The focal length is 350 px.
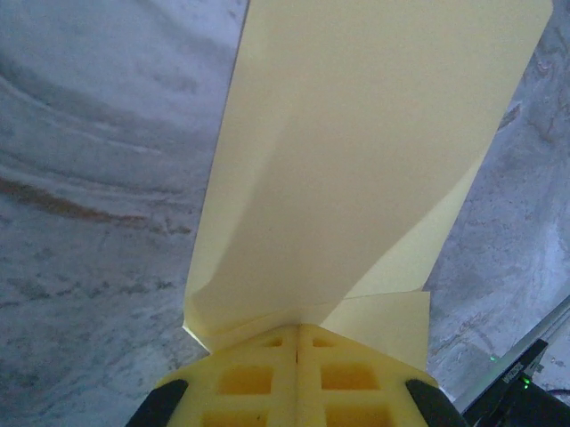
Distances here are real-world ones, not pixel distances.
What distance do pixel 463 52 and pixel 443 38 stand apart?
11mm

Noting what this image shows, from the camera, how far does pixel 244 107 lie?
59 mm

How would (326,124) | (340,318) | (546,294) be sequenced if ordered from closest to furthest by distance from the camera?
(326,124), (340,318), (546,294)

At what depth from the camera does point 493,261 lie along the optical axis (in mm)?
180

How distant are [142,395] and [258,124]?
5.8 cm

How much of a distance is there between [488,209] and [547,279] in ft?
0.68

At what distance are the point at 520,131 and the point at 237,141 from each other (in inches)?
5.02

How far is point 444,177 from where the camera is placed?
11.2cm

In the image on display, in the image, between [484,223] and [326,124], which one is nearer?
[326,124]

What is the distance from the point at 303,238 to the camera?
81 millimetres

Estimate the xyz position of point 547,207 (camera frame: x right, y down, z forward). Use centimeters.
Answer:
(15.3, -0.4, 20.5)

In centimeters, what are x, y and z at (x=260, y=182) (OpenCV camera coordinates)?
(-0.6, -0.6, 6.7)

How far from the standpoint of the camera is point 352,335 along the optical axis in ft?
0.37

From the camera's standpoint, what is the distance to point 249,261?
0.240ft

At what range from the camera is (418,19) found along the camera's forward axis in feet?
0.25

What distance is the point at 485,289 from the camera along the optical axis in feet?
0.62

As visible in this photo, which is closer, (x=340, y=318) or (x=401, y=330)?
(x=340, y=318)
